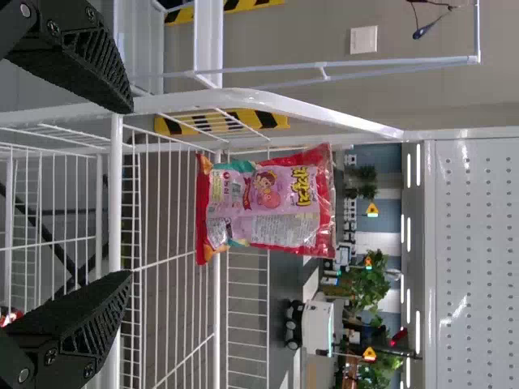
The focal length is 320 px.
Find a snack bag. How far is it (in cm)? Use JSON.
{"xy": [274, 204], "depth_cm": 46.7}
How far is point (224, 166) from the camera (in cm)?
50.2
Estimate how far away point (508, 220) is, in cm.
44.1
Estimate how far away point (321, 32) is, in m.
1.539
